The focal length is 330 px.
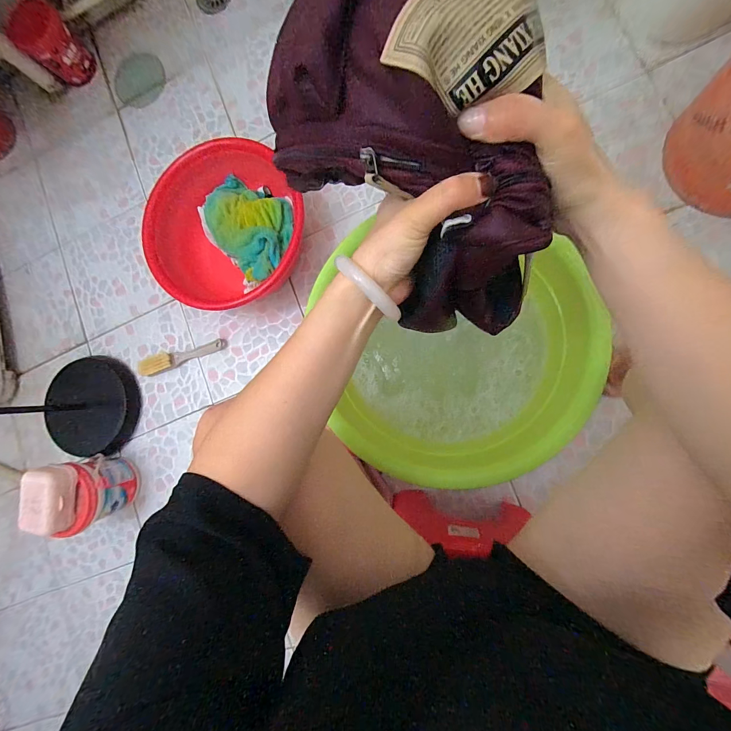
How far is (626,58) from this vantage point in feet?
2.27

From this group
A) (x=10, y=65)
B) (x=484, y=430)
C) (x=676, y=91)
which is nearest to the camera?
(x=484, y=430)

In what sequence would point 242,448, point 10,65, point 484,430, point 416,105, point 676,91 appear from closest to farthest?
point 416,105 < point 242,448 < point 484,430 < point 676,91 < point 10,65

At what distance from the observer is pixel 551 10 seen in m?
0.77

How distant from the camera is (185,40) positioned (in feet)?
2.92

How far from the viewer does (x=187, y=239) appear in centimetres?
79.3

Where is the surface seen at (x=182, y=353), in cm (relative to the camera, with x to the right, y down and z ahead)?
(-46.8, -3.2, 85.3)

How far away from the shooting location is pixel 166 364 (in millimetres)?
841

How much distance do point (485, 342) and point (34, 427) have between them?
117.5cm

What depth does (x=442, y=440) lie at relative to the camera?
0.66 m

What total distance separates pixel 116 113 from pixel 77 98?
119mm

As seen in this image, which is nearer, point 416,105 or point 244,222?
point 416,105

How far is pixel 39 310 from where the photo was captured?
3.003ft

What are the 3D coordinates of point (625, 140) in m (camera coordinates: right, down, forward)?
(0.549, -0.476, 0.704)

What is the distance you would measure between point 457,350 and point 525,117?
1.653ft

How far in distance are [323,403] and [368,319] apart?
7.7cm

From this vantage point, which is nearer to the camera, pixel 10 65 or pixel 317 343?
pixel 317 343

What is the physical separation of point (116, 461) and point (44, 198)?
2.538 feet

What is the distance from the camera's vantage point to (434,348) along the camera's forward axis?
0.68 m

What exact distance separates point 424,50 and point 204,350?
0.82 meters

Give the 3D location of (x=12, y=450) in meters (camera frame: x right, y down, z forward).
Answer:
(-0.960, 0.230, 0.907)

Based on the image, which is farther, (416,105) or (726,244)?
(726,244)

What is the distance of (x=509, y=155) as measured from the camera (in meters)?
0.20
